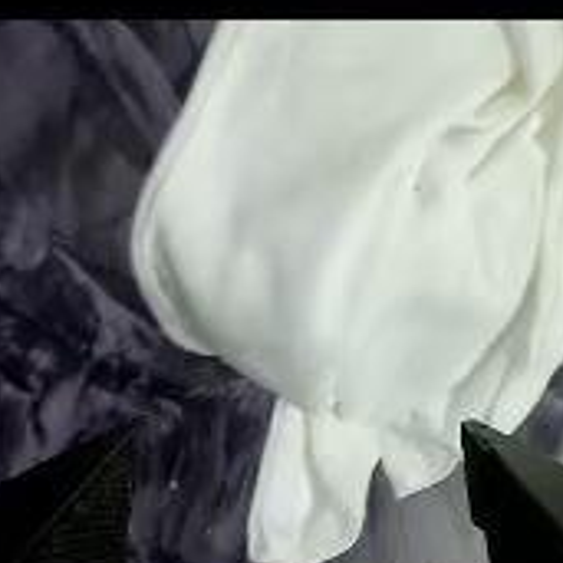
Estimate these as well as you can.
Q: Is the spot at x=245, y=488 less than 16cm out from the lens? Return a boolean.
A: false
Q: how far apart the spot at x=123, y=232 and the spot at x=485, y=57
I need it in cm.
A: roughly 10.5cm
Q: Report the depth value at the spot at x=232, y=498. I need it in cm.
A: About 25.4cm.
Q: Is distance camera to the spot at x=265, y=455 smaller than 40cm? Return a boolean.
A: true
Q: Tell me the distance between the camera and the spot at x=485, y=57. I need it in cm.
A: 20.7cm.
Q: what is distance of the spot at x=390, y=291 to the camera
I need it in cm.
A: It's 21.7cm away.
Q: Depth reading at the spot at x=179, y=353 (cm)?
A: I'd say 22.9cm.
Q: Depth reading at the spot at x=123, y=232 (cm)?
A: Maybe 20.7cm.
